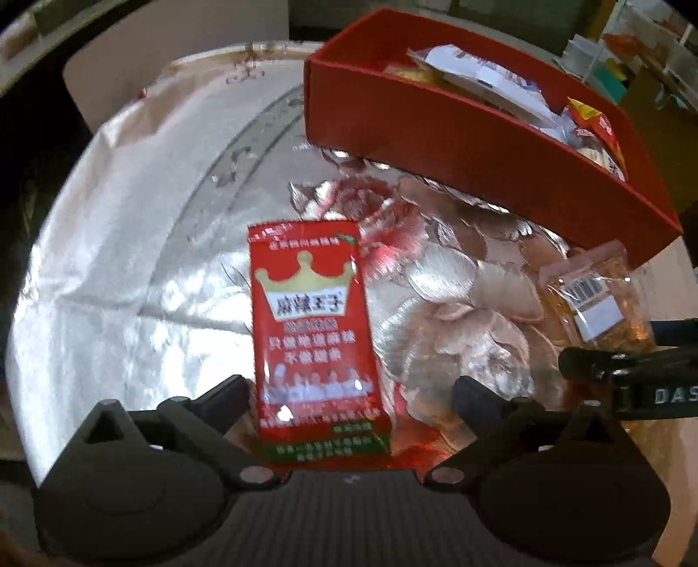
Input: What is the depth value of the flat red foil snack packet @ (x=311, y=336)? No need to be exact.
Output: Approx. 15 cm.
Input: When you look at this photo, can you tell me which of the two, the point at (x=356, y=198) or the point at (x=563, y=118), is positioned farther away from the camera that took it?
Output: The point at (x=563, y=118).
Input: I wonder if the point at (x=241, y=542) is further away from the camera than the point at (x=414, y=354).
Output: No.
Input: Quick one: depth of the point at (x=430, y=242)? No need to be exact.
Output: Approx. 19 cm.
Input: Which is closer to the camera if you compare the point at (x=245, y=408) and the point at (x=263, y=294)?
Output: The point at (x=245, y=408).
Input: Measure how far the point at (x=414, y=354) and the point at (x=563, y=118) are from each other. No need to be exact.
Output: Approx. 29 cm.
